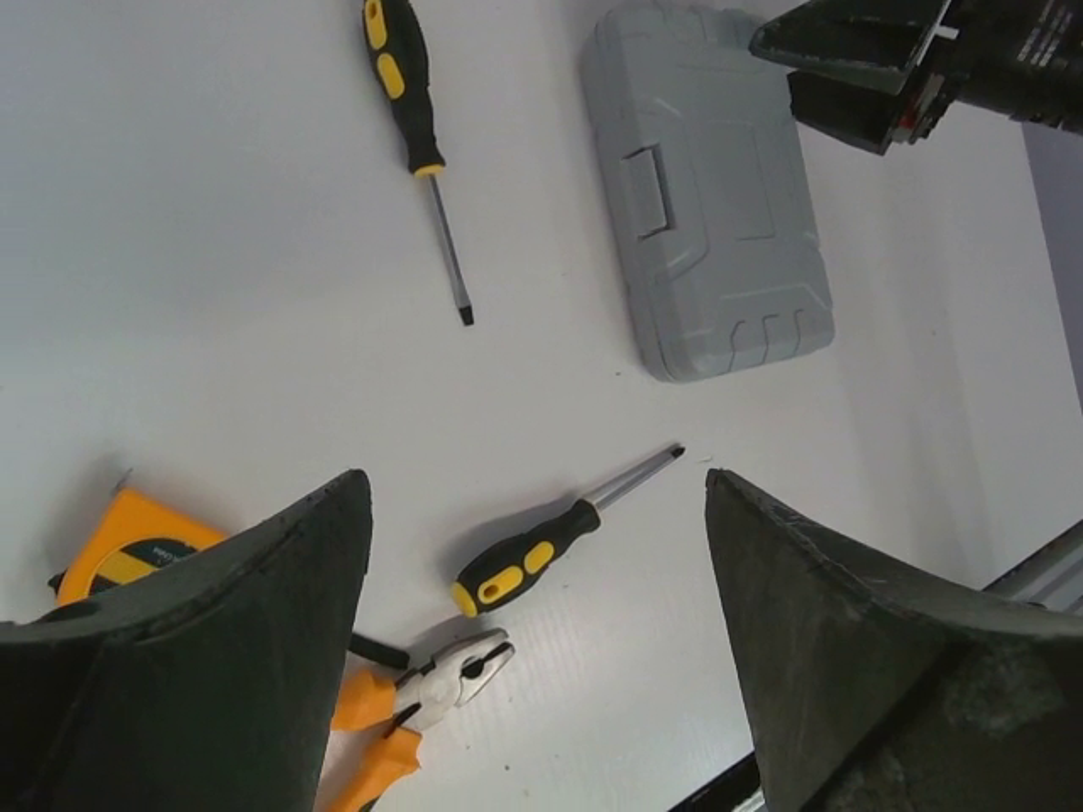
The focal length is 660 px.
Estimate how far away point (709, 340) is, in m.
0.334
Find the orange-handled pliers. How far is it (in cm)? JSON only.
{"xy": [461, 669], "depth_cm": 29.6}
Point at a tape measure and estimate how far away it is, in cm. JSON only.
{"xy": [141, 537], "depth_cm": 23.7}
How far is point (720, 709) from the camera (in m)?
0.382
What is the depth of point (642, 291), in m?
0.352
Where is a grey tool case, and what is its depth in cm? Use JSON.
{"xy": [698, 144], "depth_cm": 34.2}
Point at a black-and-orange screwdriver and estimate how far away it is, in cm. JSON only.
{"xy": [510, 567], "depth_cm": 30.1}
